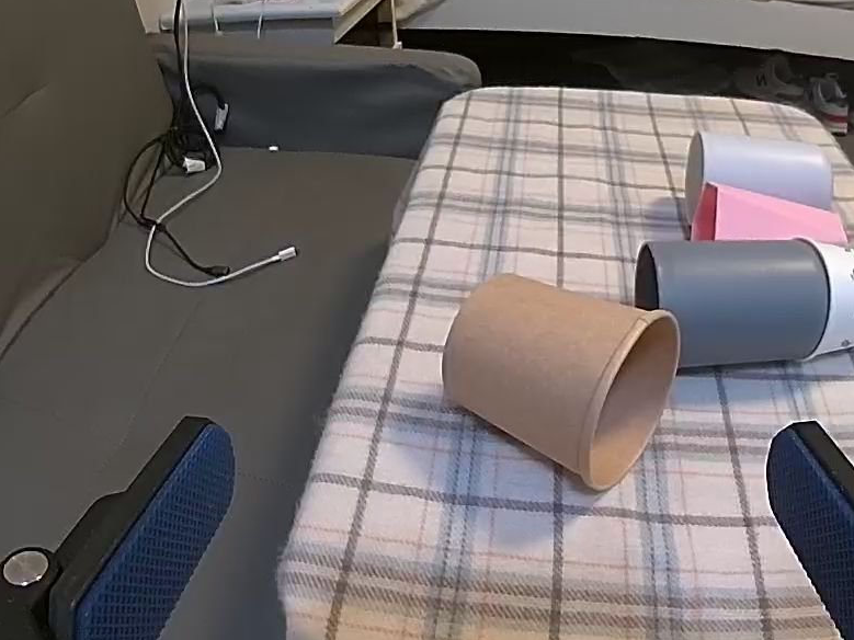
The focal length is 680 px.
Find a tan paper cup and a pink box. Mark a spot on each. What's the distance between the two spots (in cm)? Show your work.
Tan paper cup: pixel (574, 374), depth ≈ 27.7 cm
Pink box: pixel (727, 210), depth ≈ 40.3 cm
Gap across the image ≈ 13.3 cm
Depth gap = 40.3 - 27.7 = 12.6 cm
Distance = √(gap across the image² + depth gap²) = √(13.3² + 12.6²) = 18.3 cm
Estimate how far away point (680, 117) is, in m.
0.66
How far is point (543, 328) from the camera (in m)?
0.30
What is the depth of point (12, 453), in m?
0.54
